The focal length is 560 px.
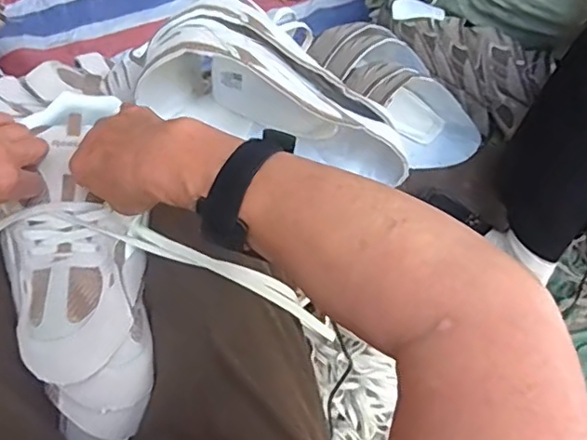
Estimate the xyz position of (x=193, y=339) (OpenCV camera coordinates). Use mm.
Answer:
(-79, 88, 453)

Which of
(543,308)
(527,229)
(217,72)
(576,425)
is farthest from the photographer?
(527,229)

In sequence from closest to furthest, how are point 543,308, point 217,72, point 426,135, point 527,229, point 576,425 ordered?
point 576,425 → point 543,308 → point 217,72 → point 527,229 → point 426,135

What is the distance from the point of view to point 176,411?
1.436ft

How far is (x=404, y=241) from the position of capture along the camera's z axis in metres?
0.275

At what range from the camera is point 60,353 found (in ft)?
1.372

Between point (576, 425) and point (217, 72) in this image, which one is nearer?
point (576, 425)

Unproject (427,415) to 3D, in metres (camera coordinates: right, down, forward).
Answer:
(0.052, 0.074, 0.242)

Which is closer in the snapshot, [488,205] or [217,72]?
[217,72]

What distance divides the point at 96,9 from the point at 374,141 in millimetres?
857

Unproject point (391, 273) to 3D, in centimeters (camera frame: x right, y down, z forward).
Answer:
(4.5, 2.2, 27.3)

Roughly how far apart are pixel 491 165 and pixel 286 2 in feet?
1.836

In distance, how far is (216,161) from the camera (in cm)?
32.6

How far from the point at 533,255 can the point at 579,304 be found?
0.123m

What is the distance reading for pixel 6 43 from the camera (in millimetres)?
1015

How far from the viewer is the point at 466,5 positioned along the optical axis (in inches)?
41.48

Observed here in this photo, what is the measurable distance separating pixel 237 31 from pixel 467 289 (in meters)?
0.317

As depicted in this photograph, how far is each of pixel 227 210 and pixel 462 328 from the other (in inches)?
5.43

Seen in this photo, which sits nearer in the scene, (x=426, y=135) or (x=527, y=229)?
(x=527, y=229)

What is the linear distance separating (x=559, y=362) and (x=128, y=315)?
0.317m

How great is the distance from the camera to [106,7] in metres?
1.115

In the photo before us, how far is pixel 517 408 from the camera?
0.754 feet

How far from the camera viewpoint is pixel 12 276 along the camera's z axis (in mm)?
449
